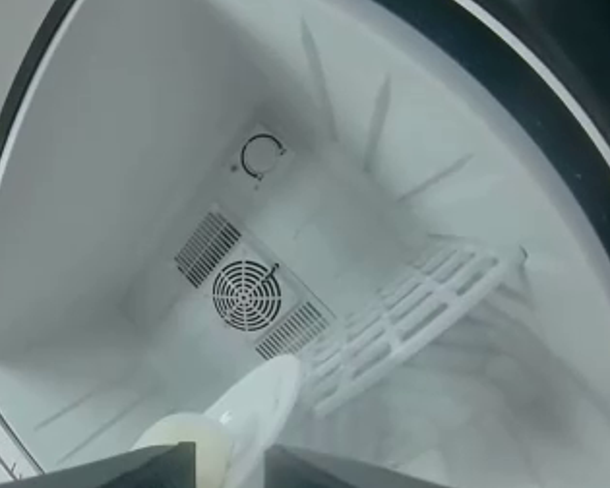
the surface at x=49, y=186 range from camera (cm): 16
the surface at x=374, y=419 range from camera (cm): 31
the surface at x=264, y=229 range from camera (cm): 32
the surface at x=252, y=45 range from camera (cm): 18
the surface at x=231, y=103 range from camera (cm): 27
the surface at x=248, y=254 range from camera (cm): 32
